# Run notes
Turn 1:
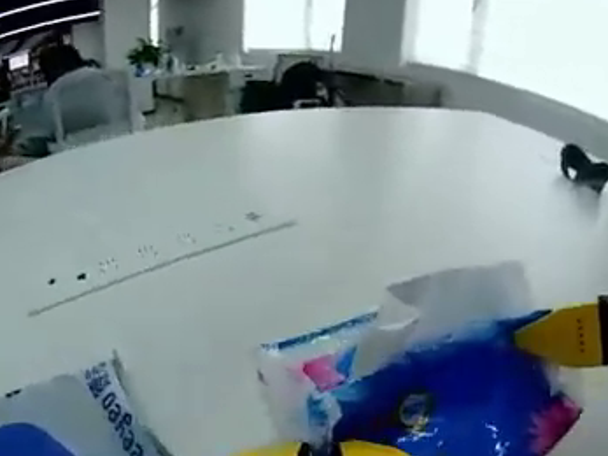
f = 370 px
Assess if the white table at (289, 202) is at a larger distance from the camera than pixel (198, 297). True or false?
True
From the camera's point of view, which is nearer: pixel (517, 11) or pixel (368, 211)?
Pixel (368, 211)
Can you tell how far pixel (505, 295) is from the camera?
About 15.7 centimetres
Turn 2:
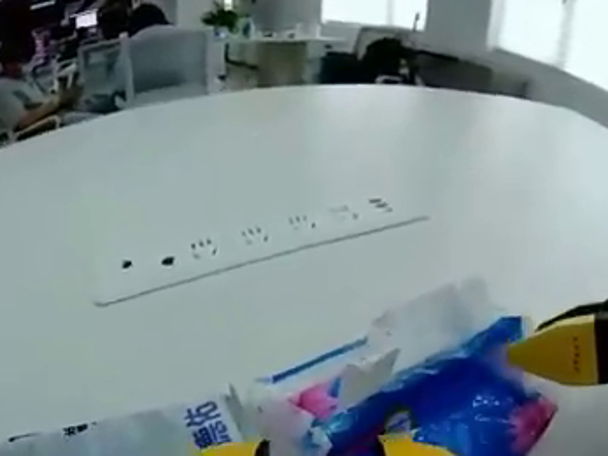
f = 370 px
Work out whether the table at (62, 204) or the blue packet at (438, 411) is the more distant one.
The table
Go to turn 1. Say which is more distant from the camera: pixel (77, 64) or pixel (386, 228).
Pixel (77, 64)
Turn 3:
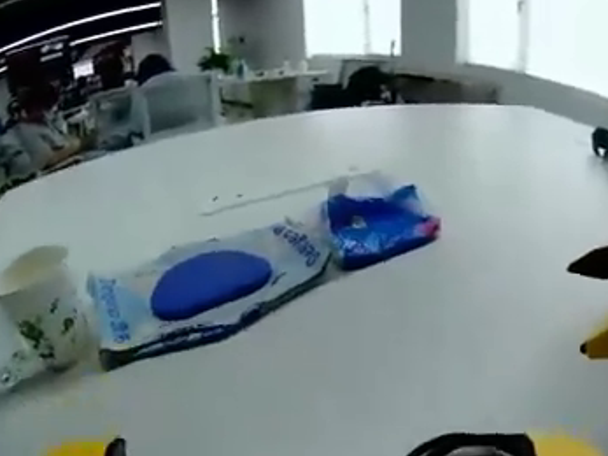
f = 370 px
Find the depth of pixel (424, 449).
About 17.1 centimetres
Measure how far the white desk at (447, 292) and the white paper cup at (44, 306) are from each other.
About 32.4 centimetres
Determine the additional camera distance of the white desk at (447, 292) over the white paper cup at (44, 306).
About 9.4 centimetres
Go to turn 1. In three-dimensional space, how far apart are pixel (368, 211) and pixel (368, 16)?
About 282.0 centimetres
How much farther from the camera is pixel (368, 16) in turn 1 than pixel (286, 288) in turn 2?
240.0 centimetres
